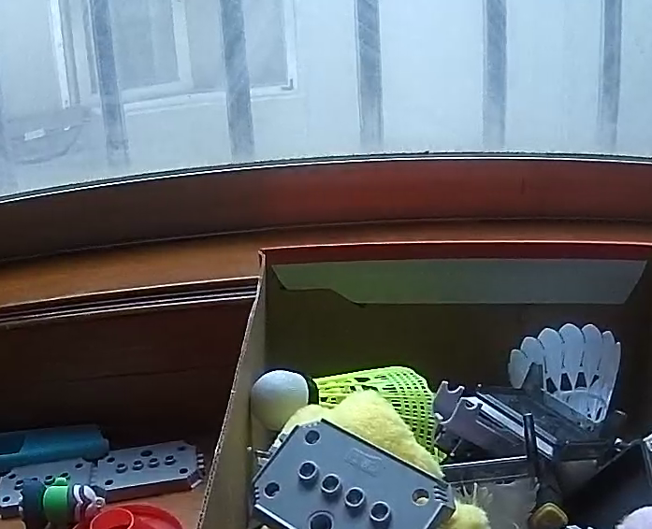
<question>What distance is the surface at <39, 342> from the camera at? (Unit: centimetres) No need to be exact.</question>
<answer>Roughly 42 cm</answer>
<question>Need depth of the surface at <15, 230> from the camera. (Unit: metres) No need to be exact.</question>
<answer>Roughly 0.50 m</answer>
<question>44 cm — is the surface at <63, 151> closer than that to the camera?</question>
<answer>No</answer>
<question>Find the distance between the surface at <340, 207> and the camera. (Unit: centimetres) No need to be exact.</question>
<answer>Roughly 51 cm</answer>
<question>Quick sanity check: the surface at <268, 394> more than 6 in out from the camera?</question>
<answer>Yes</answer>
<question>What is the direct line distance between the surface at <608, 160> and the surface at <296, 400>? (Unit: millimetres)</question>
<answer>Roughly 344 mm</answer>
